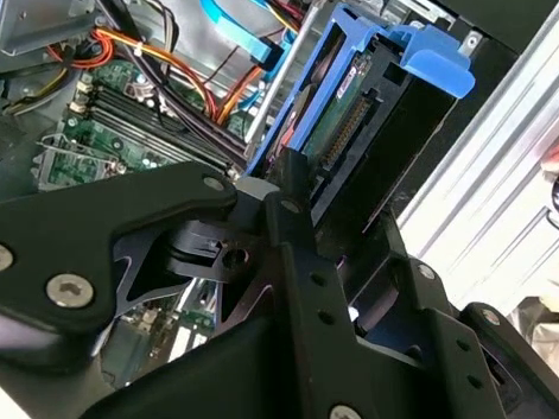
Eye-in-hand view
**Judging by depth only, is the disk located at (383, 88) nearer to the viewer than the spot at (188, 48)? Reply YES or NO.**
YES

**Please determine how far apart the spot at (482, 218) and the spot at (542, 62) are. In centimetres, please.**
About 15.8 cm apart.

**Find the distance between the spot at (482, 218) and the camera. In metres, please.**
0.478 m or so.

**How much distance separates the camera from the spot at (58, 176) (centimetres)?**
That's 46.2 cm.

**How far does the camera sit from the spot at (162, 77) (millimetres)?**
351 mm or so.

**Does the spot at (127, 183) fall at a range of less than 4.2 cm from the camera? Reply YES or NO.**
NO

